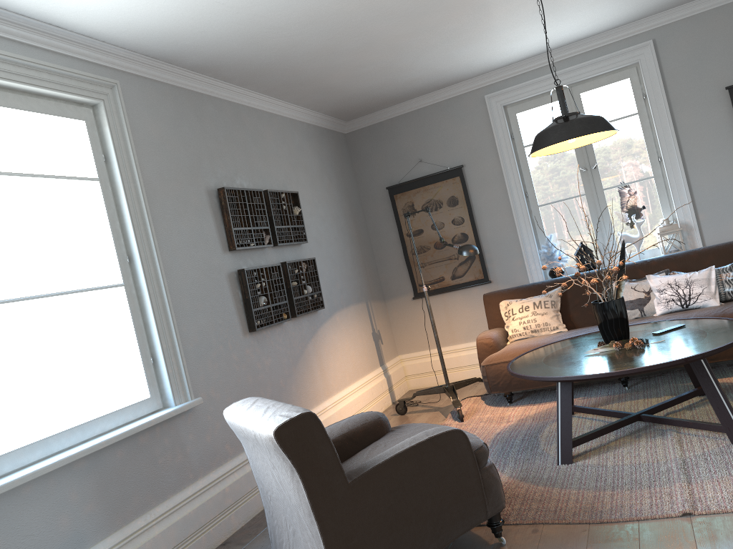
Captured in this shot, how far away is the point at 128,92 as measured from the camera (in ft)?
11.7

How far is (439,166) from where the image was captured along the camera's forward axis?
6.06 metres

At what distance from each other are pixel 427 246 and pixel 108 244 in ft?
11.0

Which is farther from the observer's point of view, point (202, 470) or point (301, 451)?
point (202, 470)

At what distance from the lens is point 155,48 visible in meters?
3.59

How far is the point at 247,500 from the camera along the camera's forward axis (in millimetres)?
3675

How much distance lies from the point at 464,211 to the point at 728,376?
2625 millimetres

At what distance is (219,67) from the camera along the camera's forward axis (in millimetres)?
4090

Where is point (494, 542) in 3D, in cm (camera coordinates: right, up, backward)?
(54, -114, -266)

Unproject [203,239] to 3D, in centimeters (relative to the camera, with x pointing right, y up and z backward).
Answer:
(-100, 19, -390)

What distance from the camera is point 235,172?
4.39 meters

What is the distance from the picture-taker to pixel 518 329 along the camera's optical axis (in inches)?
198

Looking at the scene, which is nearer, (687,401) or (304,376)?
(687,401)

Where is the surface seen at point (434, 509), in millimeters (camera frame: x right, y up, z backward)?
(259, -908, -2409)

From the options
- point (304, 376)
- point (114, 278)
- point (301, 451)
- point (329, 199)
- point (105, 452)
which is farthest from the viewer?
point (329, 199)

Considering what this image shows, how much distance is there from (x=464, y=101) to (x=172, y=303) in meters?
3.58

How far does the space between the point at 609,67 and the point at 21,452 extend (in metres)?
5.12

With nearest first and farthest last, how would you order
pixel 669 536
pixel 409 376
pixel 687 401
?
1. pixel 669 536
2. pixel 687 401
3. pixel 409 376

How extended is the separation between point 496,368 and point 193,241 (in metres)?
2.35

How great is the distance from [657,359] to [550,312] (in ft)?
6.28

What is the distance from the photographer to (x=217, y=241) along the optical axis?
4023mm

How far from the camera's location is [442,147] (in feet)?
19.8

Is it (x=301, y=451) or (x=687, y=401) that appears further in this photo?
(x=687, y=401)
